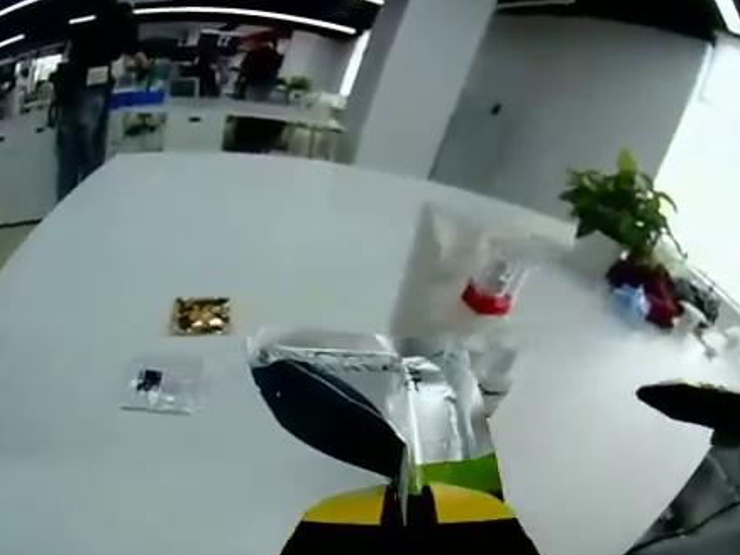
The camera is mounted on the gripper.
**Of the spot at (x=410, y=205) and the spot at (x=427, y=500), which sits deeper in the scene? Reply in plain English.**
Of the two, the spot at (x=410, y=205) and the spot at (x=427, y=500), the farther is the spot at (x=410, y=205).

**Determine whether the spot at (x=149, y=225) or the spot at (x=320, y=351) is closer to the camera. Reply in plain English.**
Between the spot at (x=149, y=225) and the spot at (x=320, y=351), the one that comes first in depth is the spot at (x=320, y=351).

**depth of the spot at (x=656, y=510)
(in cm) Reply in plain English.**
Looking through the camera, the spot at (x=656, y=510) is about 23.8 centimeters away.

**How far into the scene is the spot at (x=461, y=298), counting from the camera? (in cm) Reply in plain English.**
The depth of the spot at (x=461, y=298) is 25.6 centimeters.

**In this picture, how far from the camera is the spot at (x=578, y=97)? (in cm) Reply in plain English.**
The spot at (x=578, y=97) appears at a camera distance of 220.4 centimeters.

**Estimate the real-world distance between the spot at (x=410, y=205) and the spot at (x=461, y=298). (in cm) Reply in plain English.**
A string stretched from the spot at (x=410, y=205) to the spot at (x=461, y=298) would measure 67.5 centimeters.

